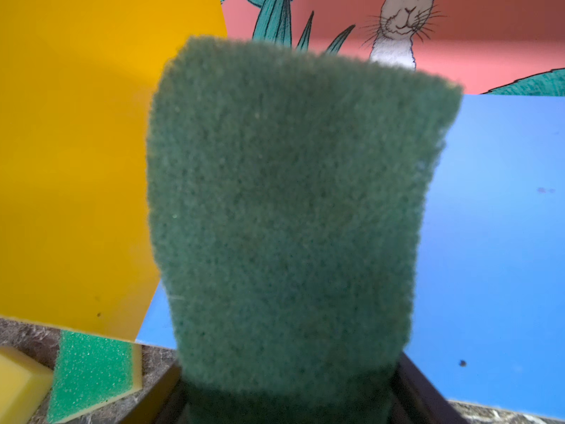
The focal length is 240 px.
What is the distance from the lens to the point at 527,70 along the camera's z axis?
1.115ft

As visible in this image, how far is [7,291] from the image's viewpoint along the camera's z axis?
6.9 centimetres

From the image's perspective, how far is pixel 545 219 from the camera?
5.16 inches

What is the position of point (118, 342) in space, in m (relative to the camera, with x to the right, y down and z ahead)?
(-0.158, 0.117, 0.238)

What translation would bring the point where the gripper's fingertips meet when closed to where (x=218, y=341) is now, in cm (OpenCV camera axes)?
(-1.8, -1.8, -3.4)

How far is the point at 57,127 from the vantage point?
76mm

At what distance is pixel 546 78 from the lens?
34.3 cm

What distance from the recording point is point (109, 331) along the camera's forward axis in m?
0.105

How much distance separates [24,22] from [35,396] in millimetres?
306

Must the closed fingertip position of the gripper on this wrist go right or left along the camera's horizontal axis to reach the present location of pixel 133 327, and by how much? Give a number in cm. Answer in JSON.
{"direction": "left", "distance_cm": 7.3}

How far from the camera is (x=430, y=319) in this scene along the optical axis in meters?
0.112

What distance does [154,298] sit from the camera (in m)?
0.128

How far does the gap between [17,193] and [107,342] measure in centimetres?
23.0

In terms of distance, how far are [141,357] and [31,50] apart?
26.2 centimetres

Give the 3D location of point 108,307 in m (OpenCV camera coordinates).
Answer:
(-0.073, 0.038, 0.103)

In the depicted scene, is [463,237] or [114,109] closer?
[114,109]

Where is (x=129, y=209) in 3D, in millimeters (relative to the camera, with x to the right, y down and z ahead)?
(-68, -1, 108)

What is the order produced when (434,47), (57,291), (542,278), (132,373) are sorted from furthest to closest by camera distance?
(434,47) → (132,373) → (542,278) → (57,291)

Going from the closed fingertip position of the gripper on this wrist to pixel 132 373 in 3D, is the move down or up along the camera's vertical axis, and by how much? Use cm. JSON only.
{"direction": "down", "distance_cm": 9.1}

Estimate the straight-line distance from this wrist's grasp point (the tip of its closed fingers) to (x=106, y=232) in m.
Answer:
0.083

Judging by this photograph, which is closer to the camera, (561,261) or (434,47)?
(561,261)

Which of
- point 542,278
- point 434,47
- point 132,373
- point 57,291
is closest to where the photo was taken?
point 57,291

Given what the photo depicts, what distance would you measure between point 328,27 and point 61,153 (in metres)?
0.384

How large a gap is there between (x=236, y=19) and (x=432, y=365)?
0.442m

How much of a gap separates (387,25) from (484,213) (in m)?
0.318

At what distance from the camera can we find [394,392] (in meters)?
0.072

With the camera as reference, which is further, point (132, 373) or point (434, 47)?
point (434, 47)
